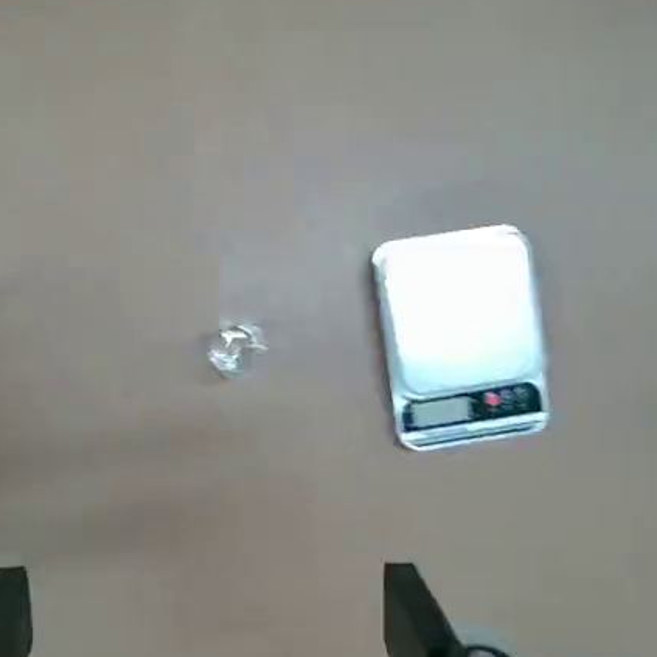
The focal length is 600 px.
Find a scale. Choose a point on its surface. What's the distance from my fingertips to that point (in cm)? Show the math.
Where the fingertips would meet: pixel (212, 567), depth ≈ 15.6 cm
Scale: pixel (462, 337), depth ≈ 56.6 cm
Forward = object depth − fingertip depth = 56.6 − 15.6 = 41.0 cm
Right of the fingertips ≈ 21.2 cm
Down from the fingertips ≈ -7.3 cm
Total distance = √(forward² + right² + down²) = √(41.0² + 21.2² + (-7.3)²) = 46.7 cm
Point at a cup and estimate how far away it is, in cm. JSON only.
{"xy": [233, 350], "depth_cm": 59.5}
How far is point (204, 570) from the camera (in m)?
0.606
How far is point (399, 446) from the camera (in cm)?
60.0
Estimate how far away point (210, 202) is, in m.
0.589
